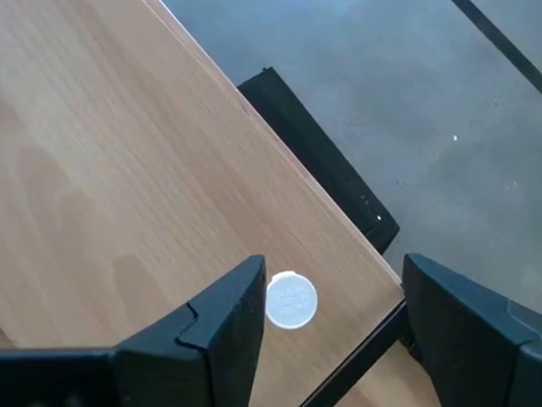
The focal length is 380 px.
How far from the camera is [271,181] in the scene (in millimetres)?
269

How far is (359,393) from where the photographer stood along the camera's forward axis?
1.235ft

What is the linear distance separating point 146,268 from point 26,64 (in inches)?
6.46

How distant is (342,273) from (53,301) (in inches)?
7.01

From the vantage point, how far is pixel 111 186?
0.258 m

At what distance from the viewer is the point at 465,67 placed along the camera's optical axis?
143.7 centimetres

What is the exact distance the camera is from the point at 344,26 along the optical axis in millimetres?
1432

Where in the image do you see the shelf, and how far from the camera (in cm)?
(99, 169), 25.9 cm

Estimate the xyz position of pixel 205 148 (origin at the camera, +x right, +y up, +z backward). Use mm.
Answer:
(-45, 38, -270)

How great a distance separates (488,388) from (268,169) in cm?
21.9

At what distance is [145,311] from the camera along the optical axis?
0.237 metres

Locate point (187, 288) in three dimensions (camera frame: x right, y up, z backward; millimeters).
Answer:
(-53, -54, -246)

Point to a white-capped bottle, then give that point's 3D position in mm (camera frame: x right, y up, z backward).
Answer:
(291, 300), at (11, -48, -185)

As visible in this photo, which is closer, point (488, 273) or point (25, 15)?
point (25, 15)

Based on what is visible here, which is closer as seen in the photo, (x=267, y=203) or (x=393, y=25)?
(x=267, y=203)

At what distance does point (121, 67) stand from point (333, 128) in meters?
1.107

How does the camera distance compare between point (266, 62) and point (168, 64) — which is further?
point (266, 62)

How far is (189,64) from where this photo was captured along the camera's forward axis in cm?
28.4

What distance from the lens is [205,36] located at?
1.364 metres
